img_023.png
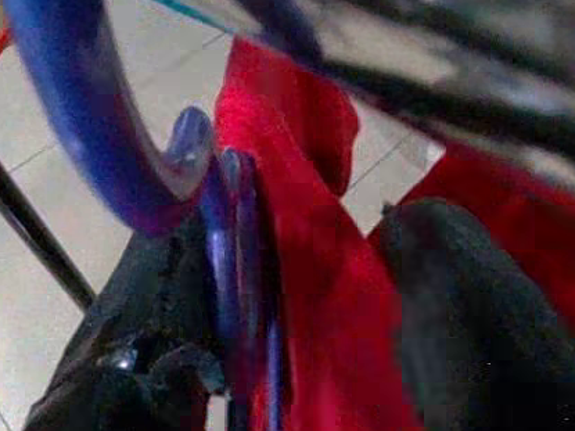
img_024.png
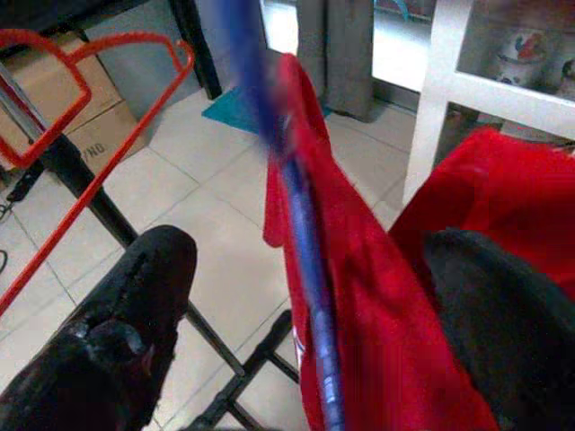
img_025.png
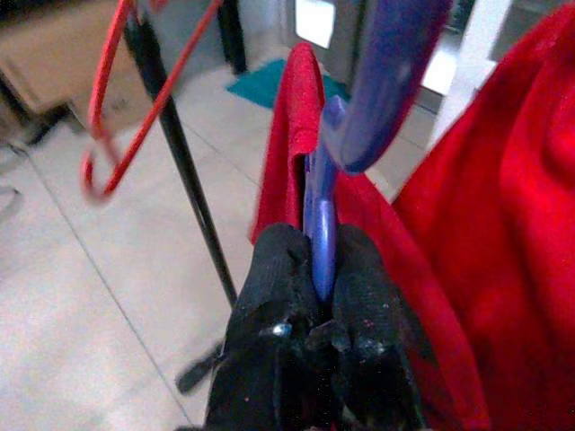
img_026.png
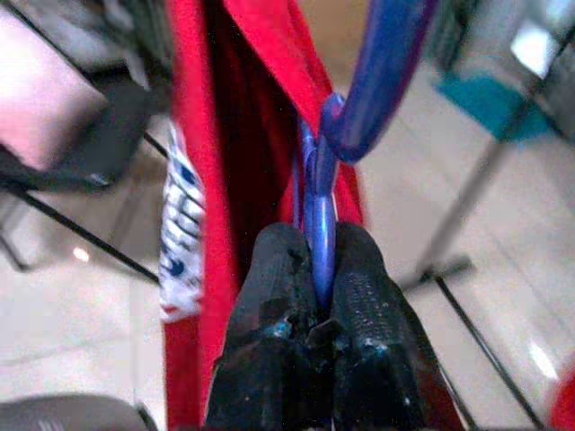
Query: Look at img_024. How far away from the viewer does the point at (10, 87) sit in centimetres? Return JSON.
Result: {"result_cm": 30.1}
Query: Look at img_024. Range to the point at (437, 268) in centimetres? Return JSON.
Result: {"result_cm": 9.8}
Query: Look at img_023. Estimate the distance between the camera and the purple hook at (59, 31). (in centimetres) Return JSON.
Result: {"result_cm": 5.0}
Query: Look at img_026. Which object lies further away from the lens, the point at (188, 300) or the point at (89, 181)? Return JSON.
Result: {"result": "point at (89, 181)"}
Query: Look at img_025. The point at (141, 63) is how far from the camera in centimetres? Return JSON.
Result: {"result_cm": 38.1}
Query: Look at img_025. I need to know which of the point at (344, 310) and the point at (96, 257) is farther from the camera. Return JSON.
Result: {"result": "point at (96, 257)"}
